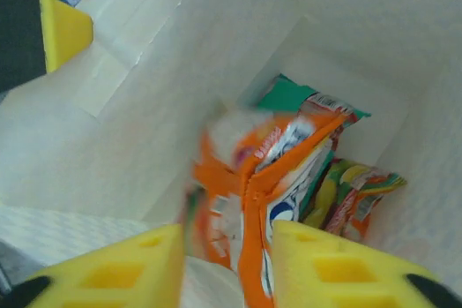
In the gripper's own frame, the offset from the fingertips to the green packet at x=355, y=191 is 0.11 m right, 0.11 m down and 0.16 m forward.
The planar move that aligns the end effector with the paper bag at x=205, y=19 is 0.01 m left and 0.02 m up.
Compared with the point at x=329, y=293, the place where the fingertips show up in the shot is higher.
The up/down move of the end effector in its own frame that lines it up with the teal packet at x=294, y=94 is 0.08 m down.
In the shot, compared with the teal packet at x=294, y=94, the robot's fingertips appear lower.
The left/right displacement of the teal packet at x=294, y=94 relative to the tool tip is 0.08 m right.
